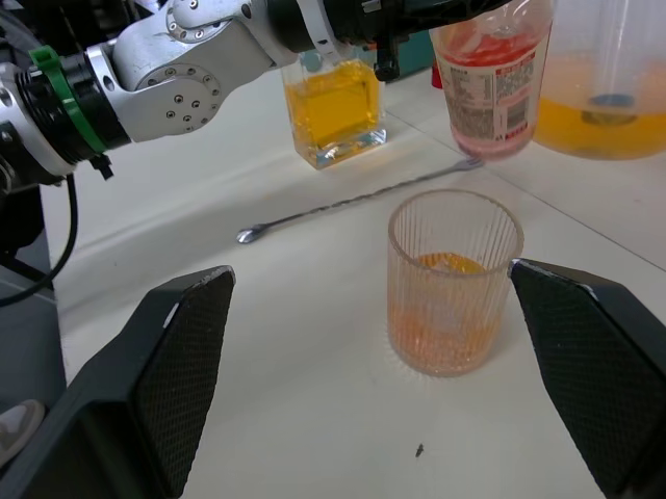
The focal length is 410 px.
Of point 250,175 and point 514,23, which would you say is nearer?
point 514,23

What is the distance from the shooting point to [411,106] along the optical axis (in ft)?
1.672

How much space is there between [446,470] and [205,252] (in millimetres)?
241

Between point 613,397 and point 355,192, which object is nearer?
point 613,397

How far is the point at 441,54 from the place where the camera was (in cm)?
25.5

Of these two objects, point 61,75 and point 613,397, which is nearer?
point 613,397

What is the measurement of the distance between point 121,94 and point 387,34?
0.156 metres

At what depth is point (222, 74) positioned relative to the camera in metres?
0.249

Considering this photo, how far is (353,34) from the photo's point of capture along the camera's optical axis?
22.6cm

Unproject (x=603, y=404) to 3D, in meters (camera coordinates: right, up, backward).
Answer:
(0.047, -0.028, -0.070)

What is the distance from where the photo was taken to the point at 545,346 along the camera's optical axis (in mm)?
89

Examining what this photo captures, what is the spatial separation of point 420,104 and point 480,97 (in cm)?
26.1

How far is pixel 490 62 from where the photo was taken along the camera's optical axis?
24.2 centimetres

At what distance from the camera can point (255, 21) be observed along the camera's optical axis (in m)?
0.229

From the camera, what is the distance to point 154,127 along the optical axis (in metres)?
0.257

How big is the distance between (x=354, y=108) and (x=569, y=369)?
0.364m

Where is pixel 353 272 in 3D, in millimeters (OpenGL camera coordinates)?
(16, -21, -316)
